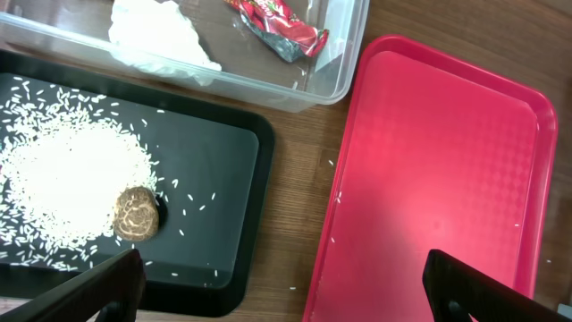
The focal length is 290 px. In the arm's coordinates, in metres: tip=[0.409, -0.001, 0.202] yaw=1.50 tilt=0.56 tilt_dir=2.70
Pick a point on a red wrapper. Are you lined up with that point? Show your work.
Red wrapper: pixel (297, 40)
Going straight down, the gripper lands at: (239, 207)
Gap right in the picture ≈ 0.050 m
Gap up in the picture ≈ 0.167 m
Picture right, in the arm's axes = (cos(yaw), sin(yaw)) = (cos(1.50), sin(1.50)) = (0.071, 0.997)
Picture up, in the arm's axes = (-sin(yaw), cos(yaw)) = (-0.997, 0.071)
Move = gap right * picture right + gap up * picture up = 0.050 * (0.071, 0.997) + 0.167 * (-0.997, 0.071) = (-0.163, 0.062) m
New position = tip + move = (0.409, -0.001) + (-0.163, 0.062) = (0.246, 0.061) m
Length of the move = sqrt((-0.163)^2 + 0.062^2) = 0.174 m
Lined up (within 0.02 m)? 0.174 >= 0.02, so no
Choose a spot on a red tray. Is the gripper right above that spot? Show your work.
Red tray: pixel (441, 182)
Going straight down, the gripper lands at: (239, 207)
Gap right in the picture ≈ 0.248 m
Gap up in the picture ≈ 0.029 m
Picture right, in the arm's axes = (cos(yaw), sin(yaw)) = (cos(1.50), sin(1.50)) = (0.071, 0.997)
Picture up, in the arm's axes = (-sin(yaw), cos(yaw)) = (-0.997, 0.071)
Move = gap right * picture right + gap up * picture up = 0.248 * (0.071, 0.997) + 0.029 * (-0.997, 0.071) = (-0.011, 0.249) m
New position = tip + move = (0.409, -0.001) + (-0.011, 0.249) = (0.398, 0.248) m
Length of the move = sqrt((-0.011)^2 + 0.249^2) = 0.249 m
Lined up (within 0.02 m)? 0.249 >= 0.02, so no
